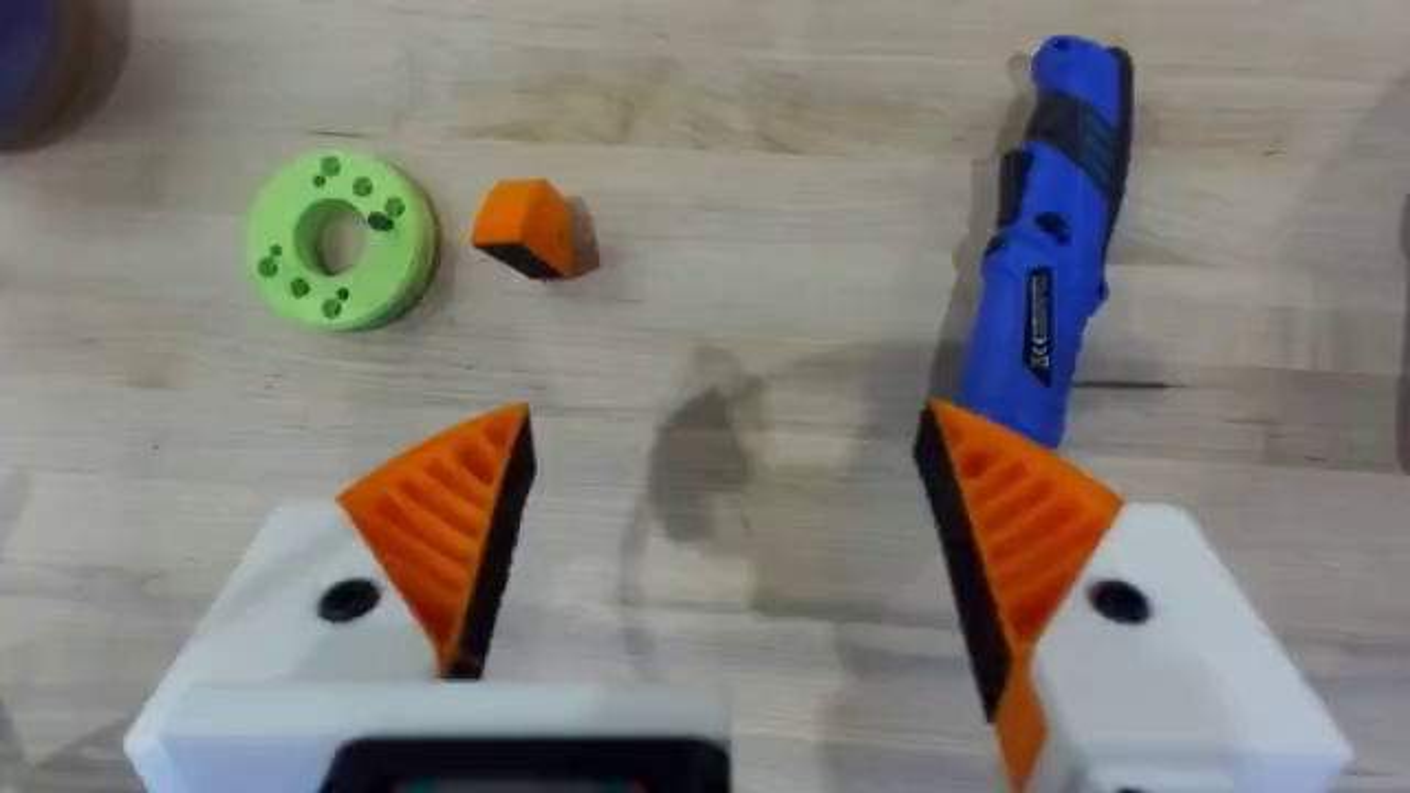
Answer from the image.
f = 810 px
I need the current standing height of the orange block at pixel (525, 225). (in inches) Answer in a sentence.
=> As it sits, the orange block at pixel (525, 225) is 3.4 in tall.
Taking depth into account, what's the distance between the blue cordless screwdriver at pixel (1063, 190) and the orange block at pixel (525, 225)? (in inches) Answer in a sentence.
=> Between the blue cordless screwdriver at pixel (1063, 190) and the orange block at pixel (525, 225), the distance is 9.1 in.
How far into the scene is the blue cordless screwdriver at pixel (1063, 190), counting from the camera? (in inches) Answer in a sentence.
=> The camera is separated from the blue cordless screwdriver at pixel (1063, 190) by 13.9 in.
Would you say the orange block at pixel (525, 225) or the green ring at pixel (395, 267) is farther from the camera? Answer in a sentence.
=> Measured from the camera, the farther of the orange block at pixel (525, 225) and the green ring at pixel (395, 267) is the green ring.
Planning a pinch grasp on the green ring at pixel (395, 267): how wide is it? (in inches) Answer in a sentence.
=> Measured across, the green ring at pixel (395, 267) comes to 3.6 in.
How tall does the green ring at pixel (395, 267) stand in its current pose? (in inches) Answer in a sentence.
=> In this pose, the height of the green ring at pixel (395, 267) is 0.9 in.
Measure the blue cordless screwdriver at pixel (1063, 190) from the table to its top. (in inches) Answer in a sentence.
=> The blue cordless screwdriver at pixel (1063, 190) stands 1.8 in high.
